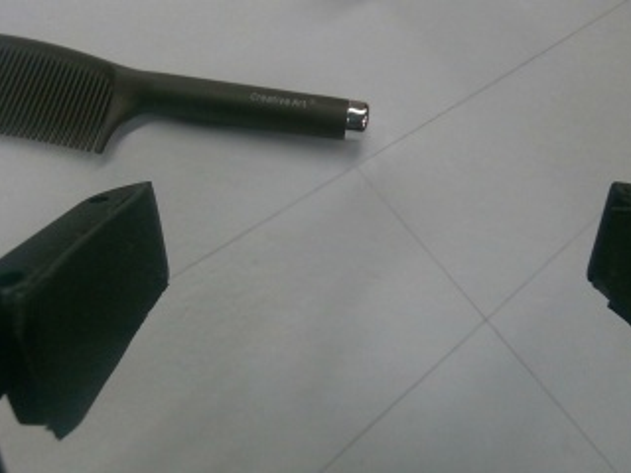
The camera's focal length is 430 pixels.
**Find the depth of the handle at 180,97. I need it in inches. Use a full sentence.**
The z-distance from the camera to the handle at 180,97 is 8 inches.

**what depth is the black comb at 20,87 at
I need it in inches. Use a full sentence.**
Measured from the camera, the black comb at 20,87 is 7 inches away.

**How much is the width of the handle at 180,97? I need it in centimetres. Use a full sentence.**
To fit around the handle at 180,97, the fingers should spread 2 centimetres.

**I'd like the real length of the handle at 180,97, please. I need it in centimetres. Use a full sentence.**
The longest visible dimension of the handle at 180,97 is 10 centimetres.

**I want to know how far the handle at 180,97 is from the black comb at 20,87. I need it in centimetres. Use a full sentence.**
The handle at 180,97 and the black comb at 20,87 are 7 centimetres apart.

